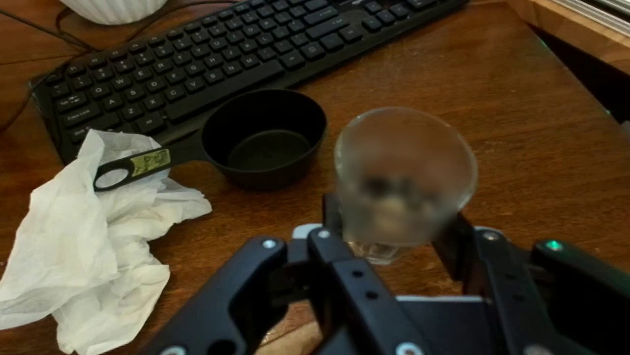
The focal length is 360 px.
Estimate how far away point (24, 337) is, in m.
0.221
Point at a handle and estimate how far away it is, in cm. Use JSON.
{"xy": [148, 163], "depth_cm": 24.8}
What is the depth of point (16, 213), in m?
0.268
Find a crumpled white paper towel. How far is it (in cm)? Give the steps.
Pixel: (99, 236)
Edge pixels: (28, 206), (165, 287)
Apparent size = sqrt((165 - 28)**2 + (287 - 206)**2) = 159 px
Actual size ~ 9.8 cm
Distance from the camera = focal length * actual size / apparent size = 360 * 9.8 / 159 = 22.2 cm
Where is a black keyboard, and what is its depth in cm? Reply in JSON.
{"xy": [197, 64], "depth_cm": 33.5}
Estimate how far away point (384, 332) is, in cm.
7.4
